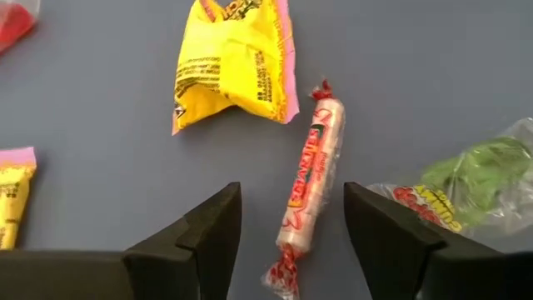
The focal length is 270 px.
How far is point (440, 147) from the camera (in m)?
0.114
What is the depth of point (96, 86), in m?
0.145
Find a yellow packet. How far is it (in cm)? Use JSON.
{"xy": [232, 62], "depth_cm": 11.0}
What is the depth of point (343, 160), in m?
0.116
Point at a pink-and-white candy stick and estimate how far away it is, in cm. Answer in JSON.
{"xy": [313, 180], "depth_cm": 10.4}
